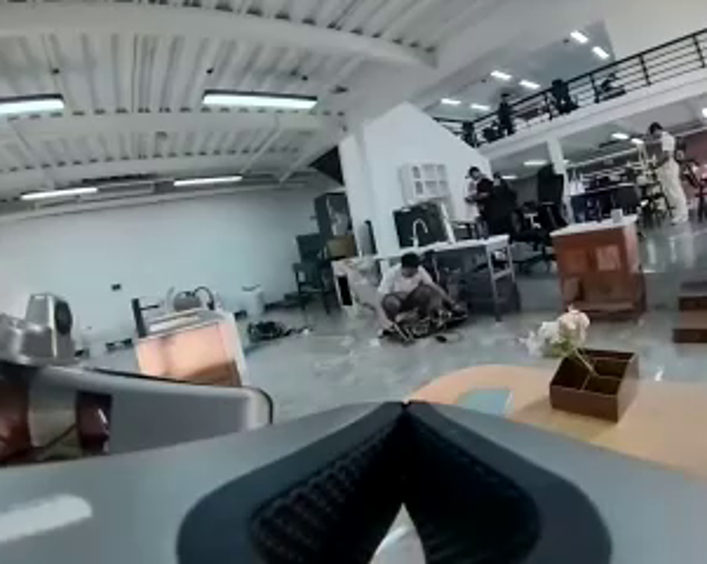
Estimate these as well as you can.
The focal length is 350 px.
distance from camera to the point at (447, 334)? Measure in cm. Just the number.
322.3
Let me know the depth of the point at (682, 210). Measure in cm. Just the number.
341.7
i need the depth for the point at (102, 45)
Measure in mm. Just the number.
2115
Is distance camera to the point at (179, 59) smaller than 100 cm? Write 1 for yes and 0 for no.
0
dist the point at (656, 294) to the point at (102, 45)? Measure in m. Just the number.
4.695
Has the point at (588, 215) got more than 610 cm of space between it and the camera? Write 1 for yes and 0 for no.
0
